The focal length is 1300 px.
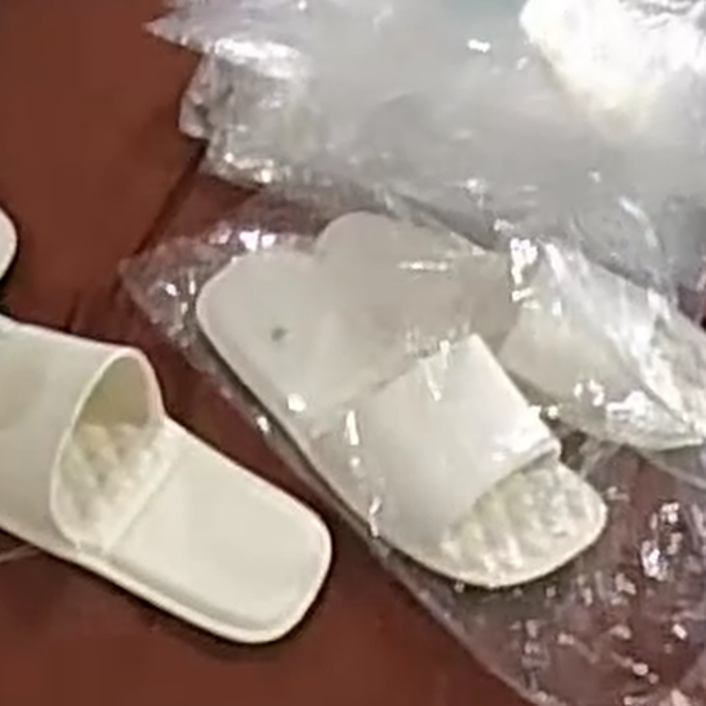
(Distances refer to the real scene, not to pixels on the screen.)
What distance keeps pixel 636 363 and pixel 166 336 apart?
0.24m

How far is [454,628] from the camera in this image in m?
0.61

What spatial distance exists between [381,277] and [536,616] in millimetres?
197

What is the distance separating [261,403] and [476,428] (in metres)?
0.12

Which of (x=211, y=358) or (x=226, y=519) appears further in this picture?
(x=211, y=358)

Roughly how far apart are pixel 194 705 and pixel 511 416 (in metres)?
0.20

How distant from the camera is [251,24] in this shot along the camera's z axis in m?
0.78

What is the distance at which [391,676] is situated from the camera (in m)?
0.60

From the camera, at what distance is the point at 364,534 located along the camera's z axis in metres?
0.63

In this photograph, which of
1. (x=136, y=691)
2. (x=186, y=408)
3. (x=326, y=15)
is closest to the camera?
(x=136, y=691)

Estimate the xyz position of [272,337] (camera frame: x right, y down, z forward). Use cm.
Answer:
(-4.3, -0.8, 68.6)

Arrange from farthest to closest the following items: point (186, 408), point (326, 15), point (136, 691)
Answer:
point (326, 15) > point (186, 408) > point (136, 691)

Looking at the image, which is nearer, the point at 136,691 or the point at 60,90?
the point at 136,691

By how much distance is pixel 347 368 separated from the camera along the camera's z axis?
0.67 m

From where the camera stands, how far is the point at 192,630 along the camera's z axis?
594mm

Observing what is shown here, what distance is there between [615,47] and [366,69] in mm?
203

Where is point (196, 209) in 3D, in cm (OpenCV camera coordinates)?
(-9.2, -8.4, 75.5)

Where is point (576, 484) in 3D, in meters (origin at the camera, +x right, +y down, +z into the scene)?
(0.110, 0.065, 0.656)

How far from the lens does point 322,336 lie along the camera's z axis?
68.3cm

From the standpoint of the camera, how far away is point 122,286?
0.72 metres

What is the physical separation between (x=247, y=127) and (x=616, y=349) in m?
0.27

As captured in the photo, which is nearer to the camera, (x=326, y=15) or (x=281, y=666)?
(x=281, y=666)

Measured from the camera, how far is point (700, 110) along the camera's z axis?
85.7cm
